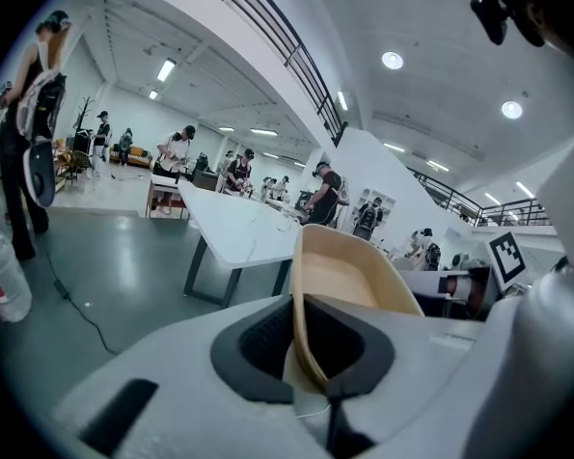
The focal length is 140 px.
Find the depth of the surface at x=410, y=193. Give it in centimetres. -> 335.1 centimetres, roughly.
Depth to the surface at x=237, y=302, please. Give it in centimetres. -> 104.9 centimetres.
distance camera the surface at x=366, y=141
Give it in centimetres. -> About 385.4 centimetres.
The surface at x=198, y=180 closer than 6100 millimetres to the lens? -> yes
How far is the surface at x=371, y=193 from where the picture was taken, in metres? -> That's 3.824 metres.
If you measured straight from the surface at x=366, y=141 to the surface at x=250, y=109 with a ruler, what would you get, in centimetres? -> They're about 358.4 centimetres apart.
